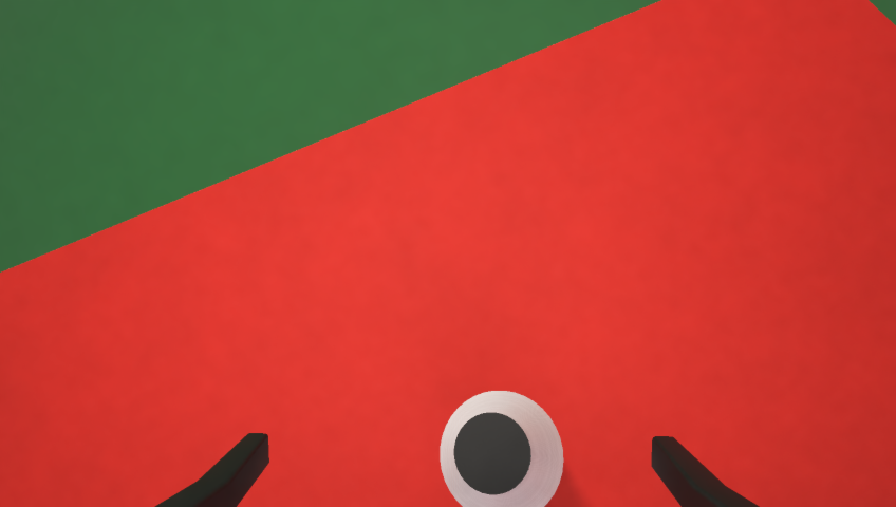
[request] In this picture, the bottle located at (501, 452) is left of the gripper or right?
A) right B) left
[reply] A)
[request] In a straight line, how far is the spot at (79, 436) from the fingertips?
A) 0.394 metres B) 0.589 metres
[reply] A)
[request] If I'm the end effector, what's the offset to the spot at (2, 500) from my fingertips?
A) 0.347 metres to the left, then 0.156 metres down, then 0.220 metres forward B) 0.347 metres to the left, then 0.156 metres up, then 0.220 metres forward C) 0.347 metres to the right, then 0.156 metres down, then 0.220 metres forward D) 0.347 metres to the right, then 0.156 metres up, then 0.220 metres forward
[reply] A)
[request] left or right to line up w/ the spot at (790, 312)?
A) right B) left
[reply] A)
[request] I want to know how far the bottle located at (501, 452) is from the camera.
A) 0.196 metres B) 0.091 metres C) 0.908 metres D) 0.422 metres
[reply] A)
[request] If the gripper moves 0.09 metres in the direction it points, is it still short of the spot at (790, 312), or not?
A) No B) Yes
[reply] B)
